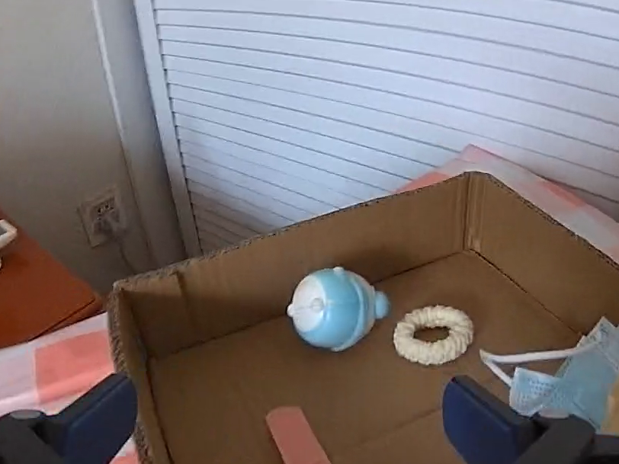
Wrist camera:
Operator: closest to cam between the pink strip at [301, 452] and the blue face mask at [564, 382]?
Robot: That would be the blue face mask.
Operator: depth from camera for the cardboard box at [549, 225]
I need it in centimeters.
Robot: About 31.5cm from the camera.
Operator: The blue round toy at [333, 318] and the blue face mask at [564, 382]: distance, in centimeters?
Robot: Around 12.9cm.
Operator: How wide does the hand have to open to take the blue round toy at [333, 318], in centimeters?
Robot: roughly 4.9cm
